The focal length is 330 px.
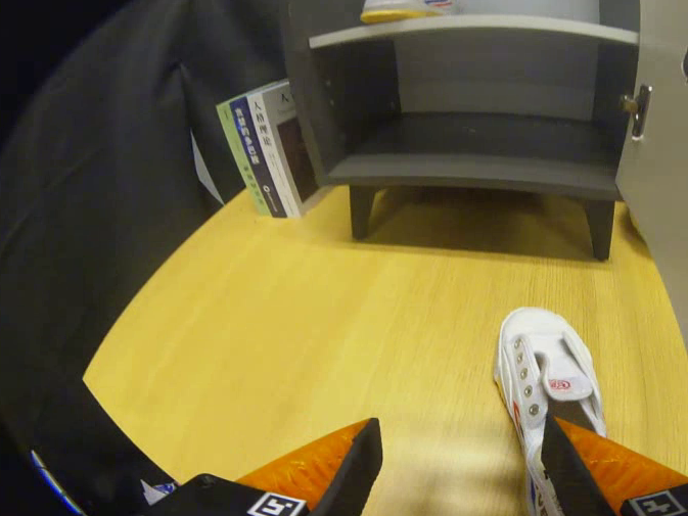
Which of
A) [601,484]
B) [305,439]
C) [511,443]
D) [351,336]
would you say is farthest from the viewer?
[351,336]

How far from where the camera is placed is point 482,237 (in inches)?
15.93

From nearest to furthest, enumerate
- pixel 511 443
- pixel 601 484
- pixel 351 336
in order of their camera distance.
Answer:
1. pixel 601 484
2. pixel 511 443
3. pixel 351 336

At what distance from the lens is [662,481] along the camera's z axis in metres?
0.04

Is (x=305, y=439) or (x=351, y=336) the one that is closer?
(x=305, y=439)

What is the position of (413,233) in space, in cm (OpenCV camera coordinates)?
(9.4, -3.9, 45.2)

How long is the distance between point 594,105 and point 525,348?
19.82 inches

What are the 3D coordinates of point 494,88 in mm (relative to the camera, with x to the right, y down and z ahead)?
(227, -357, 484)

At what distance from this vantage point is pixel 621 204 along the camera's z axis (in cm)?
36.9

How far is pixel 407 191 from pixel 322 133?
0.23 metres

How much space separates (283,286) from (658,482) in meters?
0.44

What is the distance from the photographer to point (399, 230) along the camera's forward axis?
0.47 m

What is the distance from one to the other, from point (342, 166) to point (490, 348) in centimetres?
29.9

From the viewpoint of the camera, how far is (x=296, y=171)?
1.780 feet

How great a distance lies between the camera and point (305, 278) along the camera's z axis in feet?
1.46

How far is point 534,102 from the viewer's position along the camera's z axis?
462mm

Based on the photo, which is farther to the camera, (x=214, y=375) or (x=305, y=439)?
(x=214, y=375)

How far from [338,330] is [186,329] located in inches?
10.07

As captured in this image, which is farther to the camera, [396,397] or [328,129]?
[328,129]

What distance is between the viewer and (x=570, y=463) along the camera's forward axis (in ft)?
0.24

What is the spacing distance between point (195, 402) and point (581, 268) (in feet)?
1.64

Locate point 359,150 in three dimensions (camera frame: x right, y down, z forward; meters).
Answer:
(0.011, -0.168, 0.445)

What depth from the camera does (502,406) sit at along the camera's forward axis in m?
0.23
